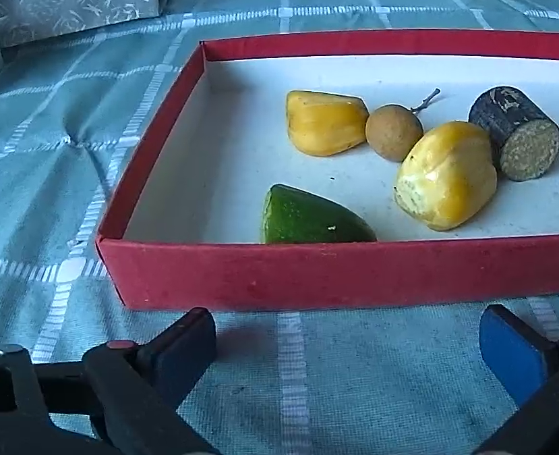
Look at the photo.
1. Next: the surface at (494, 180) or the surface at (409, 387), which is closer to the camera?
The surface at (409, 387)
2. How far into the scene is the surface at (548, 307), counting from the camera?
159mm
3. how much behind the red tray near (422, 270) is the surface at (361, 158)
83mm
